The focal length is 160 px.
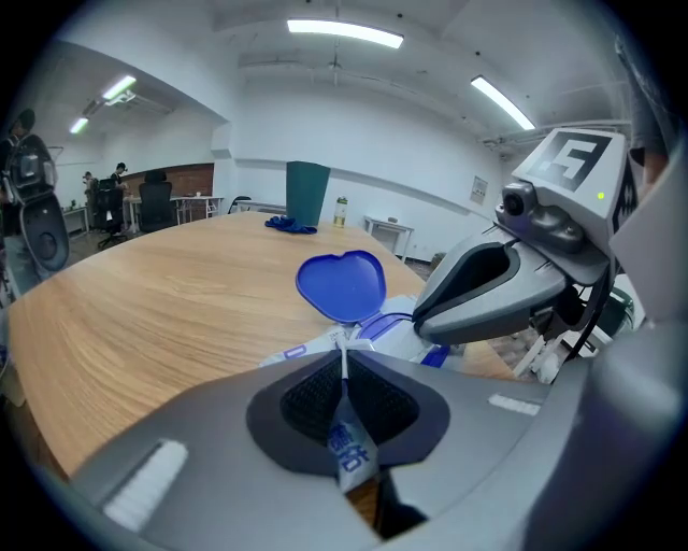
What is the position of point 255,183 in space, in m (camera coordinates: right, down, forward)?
(-1.629, -1.626, 2.564)

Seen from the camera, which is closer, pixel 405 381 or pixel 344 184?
pixel 405 381

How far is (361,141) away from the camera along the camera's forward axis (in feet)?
7.756

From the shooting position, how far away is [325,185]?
0.721 meters

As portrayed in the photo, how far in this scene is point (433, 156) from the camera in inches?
99.00

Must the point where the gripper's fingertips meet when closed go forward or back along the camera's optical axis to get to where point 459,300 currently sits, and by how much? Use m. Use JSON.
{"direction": "back", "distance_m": 0.020}

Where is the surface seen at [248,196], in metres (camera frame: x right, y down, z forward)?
(-1.783, -1.415, 2.643)

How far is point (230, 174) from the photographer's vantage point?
2.346m

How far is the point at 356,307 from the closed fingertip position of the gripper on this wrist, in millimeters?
49

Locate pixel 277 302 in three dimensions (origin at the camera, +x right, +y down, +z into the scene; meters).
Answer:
(-0.082, 0.040, 0.193)

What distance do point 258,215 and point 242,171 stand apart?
264.0 cm

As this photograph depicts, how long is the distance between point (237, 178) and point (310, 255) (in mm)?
3320

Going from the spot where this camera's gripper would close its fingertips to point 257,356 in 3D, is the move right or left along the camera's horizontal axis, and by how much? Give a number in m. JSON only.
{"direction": "left", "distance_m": 0.081}

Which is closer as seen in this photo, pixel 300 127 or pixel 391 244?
pixel 300 127

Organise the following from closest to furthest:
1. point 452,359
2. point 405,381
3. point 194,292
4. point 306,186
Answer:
point 405,381
point 452,359
point 194,292
point 306,186

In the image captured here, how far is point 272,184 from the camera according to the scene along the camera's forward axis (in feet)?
8.561

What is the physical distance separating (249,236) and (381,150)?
302.1cm

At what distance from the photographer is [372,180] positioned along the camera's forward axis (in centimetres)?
271.2

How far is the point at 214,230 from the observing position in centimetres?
42.2

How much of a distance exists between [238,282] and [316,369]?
196 mm

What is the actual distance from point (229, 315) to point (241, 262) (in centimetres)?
15.3

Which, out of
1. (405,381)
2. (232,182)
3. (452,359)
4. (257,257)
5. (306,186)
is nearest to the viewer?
(405,381)

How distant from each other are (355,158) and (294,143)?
109.6cm

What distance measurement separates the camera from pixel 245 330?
0.141 m

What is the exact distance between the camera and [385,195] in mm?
2839

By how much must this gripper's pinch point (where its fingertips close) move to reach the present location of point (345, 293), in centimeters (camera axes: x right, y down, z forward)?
(-0.6, -3.2, 4.9)

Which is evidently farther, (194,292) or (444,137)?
(444,137)
